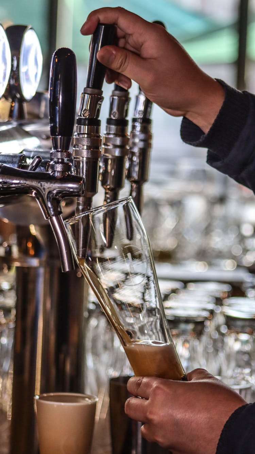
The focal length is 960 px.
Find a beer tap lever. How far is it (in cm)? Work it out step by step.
Location: (91, 131)
Endpoints: (80, 256), (100, 23)
Size in pixels = √((100 - 80)² + (256 - 23)²) = 234 px
True size ≈ 22.9 cm
Distance from the camera = focal length · true size / size in pixels = 960 · 22.9 / 234 = 93.9 cm
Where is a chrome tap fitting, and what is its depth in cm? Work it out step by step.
Location: (139, 147)
Endpoints: (139, 212), (141, 90)
Size in pixels = √((141 - 139)² + (212 - 90)²) = 122 px
True size ≈ 13.6 cm
Distance from the camera = focal length · true size / size in pixels = 960 · 13.6 / 122 = 107.0 cm
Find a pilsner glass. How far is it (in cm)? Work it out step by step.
Location: (127, 285)
Endpoints: (97, 208), (163, 377)
Size in pixels = √((163 - 97)² + (377 - 208)²) = 181 px
True size ≈ 17.0 cm
Distance from the camera = focal length · true size / size in pixels = 960 · 17.0 / 181 = 90.2 cm
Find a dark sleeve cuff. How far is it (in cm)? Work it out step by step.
Location: (220, 124)
Endpoints: (195, 146), (248, 97)
Size in pixels = √((248 - 195)² + (146 - 97)²) = 72 px
True size ≈ 8.8 cm
Distance from the camera = focal length · true size / size in pixels = 960 · 8.8 / 72 = 117.3 cm
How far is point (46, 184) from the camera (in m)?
0.888
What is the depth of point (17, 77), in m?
1.103
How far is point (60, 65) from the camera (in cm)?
91.0
